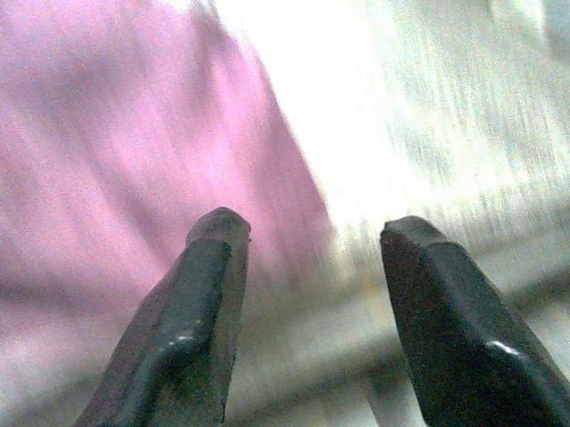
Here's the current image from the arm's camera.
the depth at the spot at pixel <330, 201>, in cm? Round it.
about 24 centimetres
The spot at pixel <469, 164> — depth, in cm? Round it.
about 32 centimetres
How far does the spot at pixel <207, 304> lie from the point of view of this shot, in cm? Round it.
about 6 centimetres
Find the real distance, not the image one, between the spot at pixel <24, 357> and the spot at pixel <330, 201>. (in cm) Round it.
about 18 centimetres
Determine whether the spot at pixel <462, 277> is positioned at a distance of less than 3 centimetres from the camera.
no
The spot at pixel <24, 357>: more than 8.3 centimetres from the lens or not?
yes
